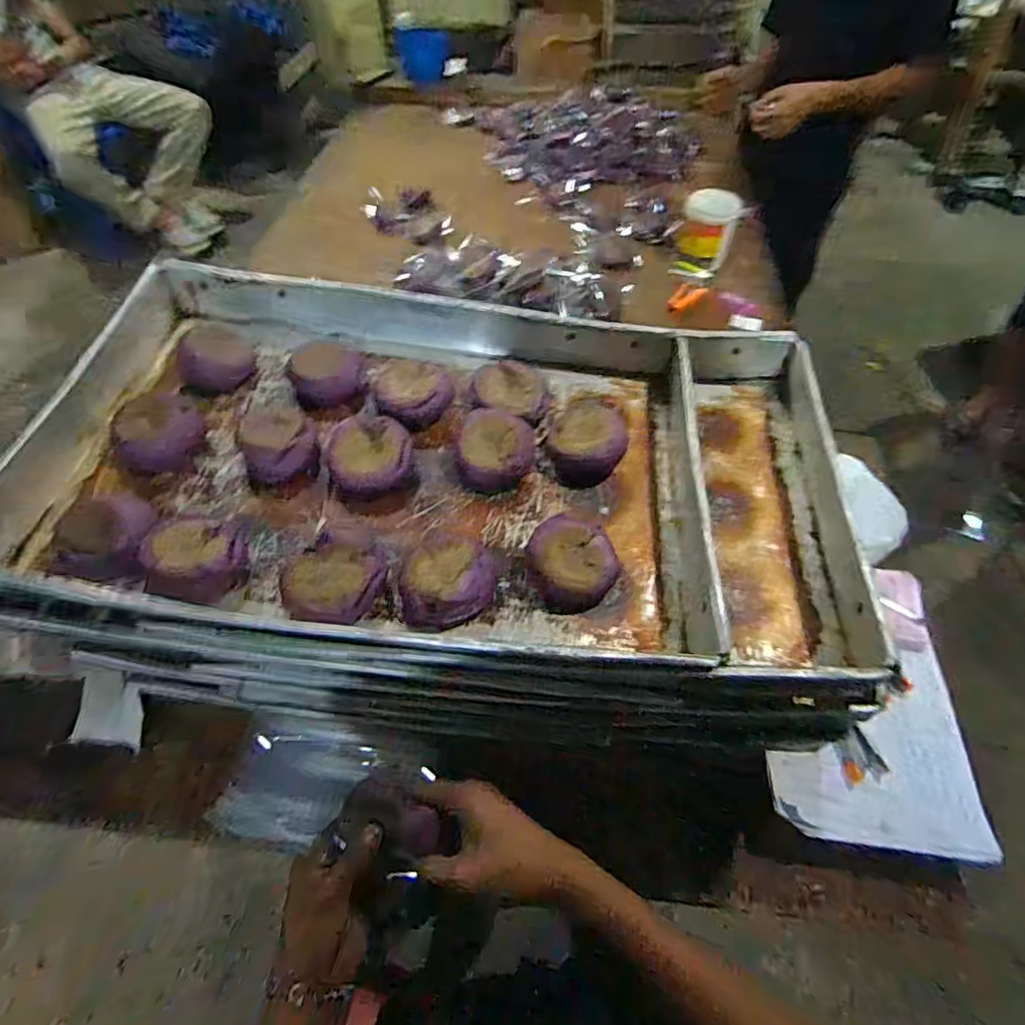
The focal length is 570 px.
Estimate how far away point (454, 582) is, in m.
0.476
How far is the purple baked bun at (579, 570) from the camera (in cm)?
52.2
